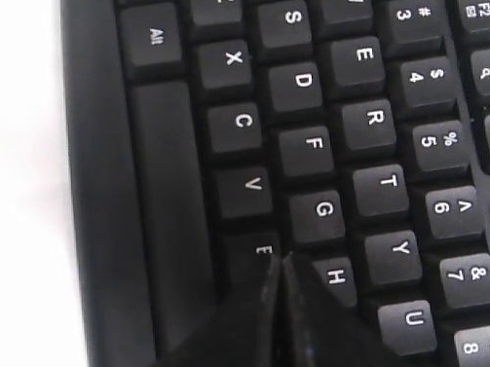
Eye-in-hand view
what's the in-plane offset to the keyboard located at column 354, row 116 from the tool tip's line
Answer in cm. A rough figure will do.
right: 2, up: 4
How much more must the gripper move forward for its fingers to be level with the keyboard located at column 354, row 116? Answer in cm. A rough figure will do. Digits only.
3
